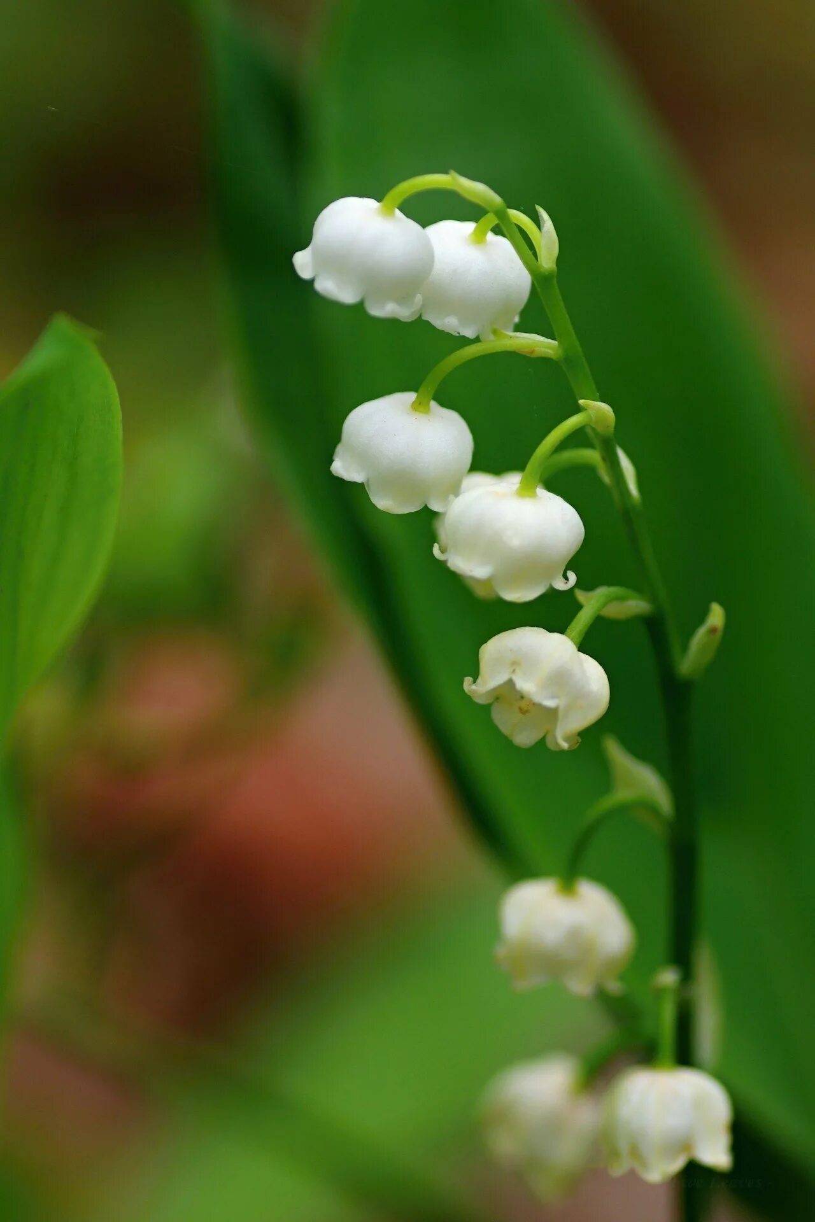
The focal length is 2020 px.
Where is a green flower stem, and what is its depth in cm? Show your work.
Location: (654, 624)
Edges: (500, 205), (691, 1063)
Apparent size = √((691 − 500)² + (1063 − 205)²) = 879 px
True size ≈ 5.3 cm
Distance from the camera = focal length × true size / apparent size = 2020 × 5.3 / 879 = 12.2 cm
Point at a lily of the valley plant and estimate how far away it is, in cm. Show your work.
Location: (544, 671)
Edges: (434, 180), (683, 1214)
Apparent size = √((683 − 434)² + (1214 − 180)²) = 1064 px
True size ≈ 6.1 cm
Distance from the camera = focal length × true size / apparent size = 2020 × 6.1 / 1064 = 11.6 cm
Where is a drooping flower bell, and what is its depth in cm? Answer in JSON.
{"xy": [511, 538], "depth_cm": 11.0}
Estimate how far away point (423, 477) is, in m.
0.113
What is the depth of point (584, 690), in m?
0.113
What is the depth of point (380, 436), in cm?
11.3
